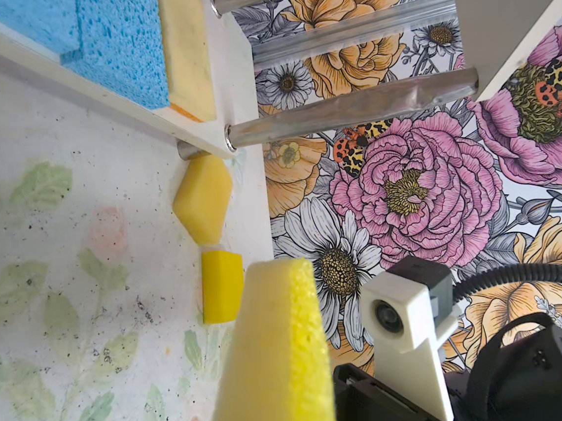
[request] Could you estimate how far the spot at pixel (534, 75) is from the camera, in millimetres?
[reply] Maybe 678 millimetres.
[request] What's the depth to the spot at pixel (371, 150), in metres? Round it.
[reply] About 0.76 metres from the camera.
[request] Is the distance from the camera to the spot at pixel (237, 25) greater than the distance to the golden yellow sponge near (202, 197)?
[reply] Yep
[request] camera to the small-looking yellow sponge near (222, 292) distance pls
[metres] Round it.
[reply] Somewhere near 0.42 metres.
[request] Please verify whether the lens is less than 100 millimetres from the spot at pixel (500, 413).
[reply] Nope
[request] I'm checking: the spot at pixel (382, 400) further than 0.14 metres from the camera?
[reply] Yep
